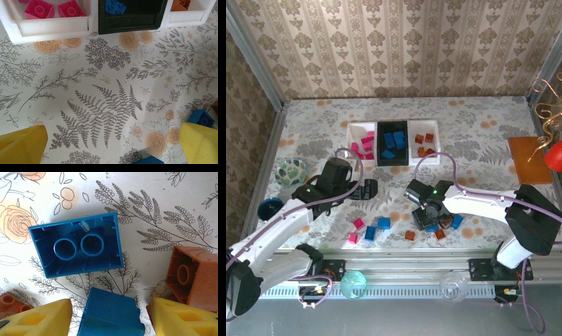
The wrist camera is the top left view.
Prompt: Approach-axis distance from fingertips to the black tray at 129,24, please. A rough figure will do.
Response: 7 inches.

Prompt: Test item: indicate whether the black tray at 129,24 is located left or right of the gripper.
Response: Right.

